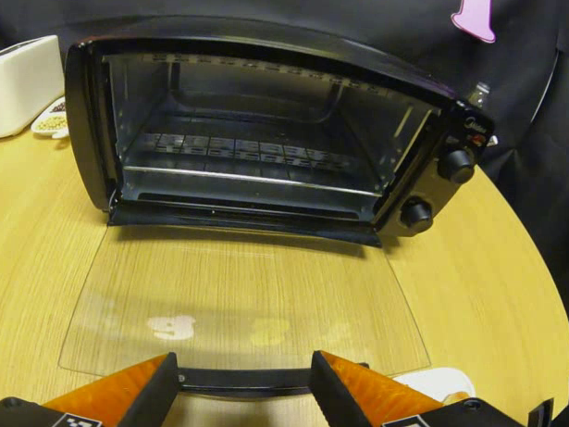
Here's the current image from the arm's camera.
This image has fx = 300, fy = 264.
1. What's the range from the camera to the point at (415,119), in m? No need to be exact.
Maybe 0.21 m.
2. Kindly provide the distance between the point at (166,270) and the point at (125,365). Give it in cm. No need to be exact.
Around 9 cm.
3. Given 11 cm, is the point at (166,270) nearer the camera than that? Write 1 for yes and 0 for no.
0
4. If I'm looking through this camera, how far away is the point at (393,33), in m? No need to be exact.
I'd estimate 0.54 m.
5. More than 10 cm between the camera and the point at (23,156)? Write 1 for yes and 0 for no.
1
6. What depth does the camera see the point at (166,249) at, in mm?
The camera is 235 mm from the point at (166,249).
